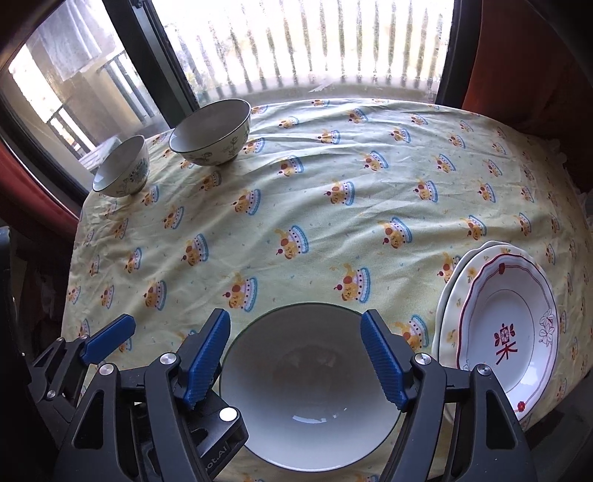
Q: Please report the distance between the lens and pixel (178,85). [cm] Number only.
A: 42.2
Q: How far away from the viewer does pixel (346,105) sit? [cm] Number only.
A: 34.3
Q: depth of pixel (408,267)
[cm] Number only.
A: 21.9
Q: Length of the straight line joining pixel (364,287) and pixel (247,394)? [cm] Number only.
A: 14.8
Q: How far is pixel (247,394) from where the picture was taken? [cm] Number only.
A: 14.3
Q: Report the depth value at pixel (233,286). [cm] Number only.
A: 23.7
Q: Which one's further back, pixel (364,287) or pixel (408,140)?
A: pixel (408,140)
